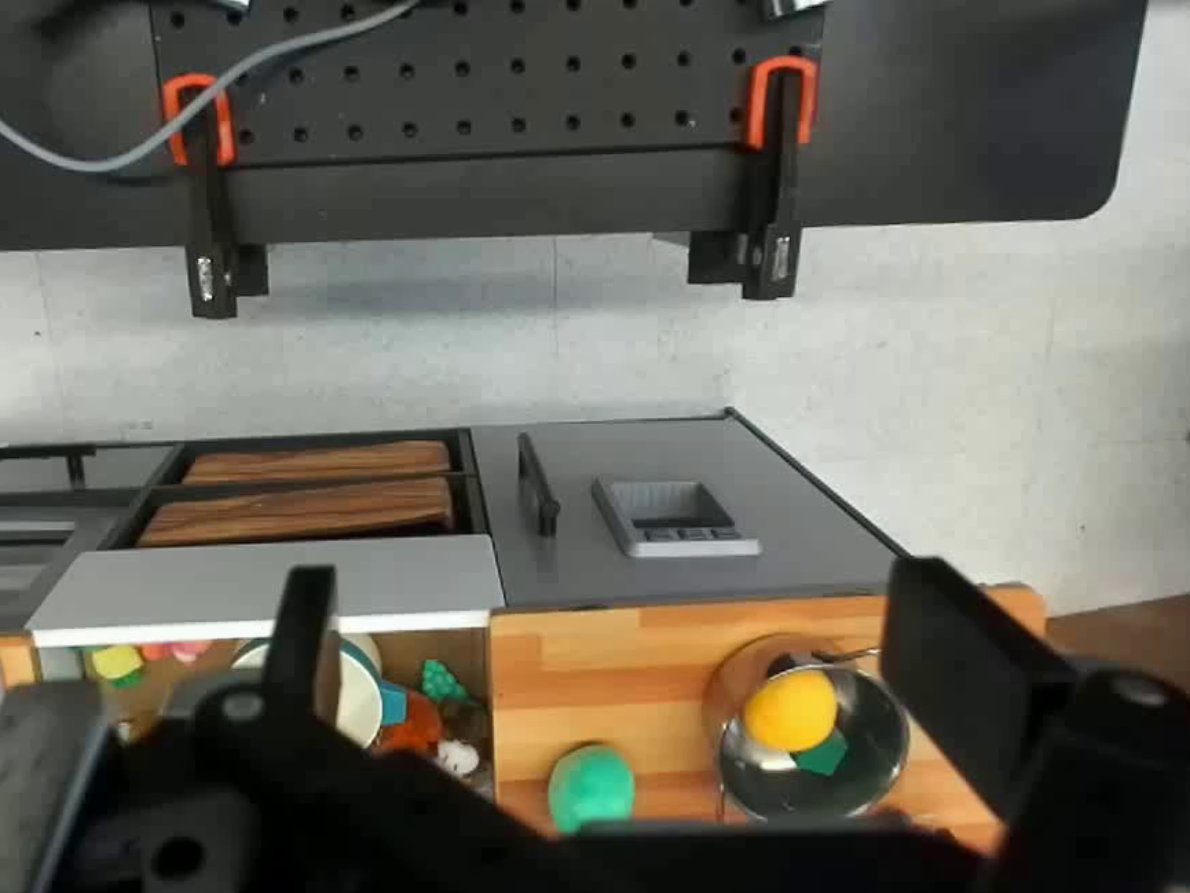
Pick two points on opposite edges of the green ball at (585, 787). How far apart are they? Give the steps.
Physical span ~ 6.4 cm
Edge pixels: (548, 797), (633, 775)
Apparent span = sqrt((633 - 548)**2 + (797 - 775)**2) = 88 px
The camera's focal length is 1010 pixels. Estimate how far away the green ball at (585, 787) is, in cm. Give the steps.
Distance = focal length * physical span / apparent span = 1010 * 6.4 / 88 = 73.5 cm
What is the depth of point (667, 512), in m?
0.956
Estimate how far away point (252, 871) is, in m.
0.115
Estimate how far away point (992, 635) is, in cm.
13.8
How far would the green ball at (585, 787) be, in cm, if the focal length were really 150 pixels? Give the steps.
Distance = focal length * physical span / apparent span = 150 * 6.4 / 88 = 10.9 cm
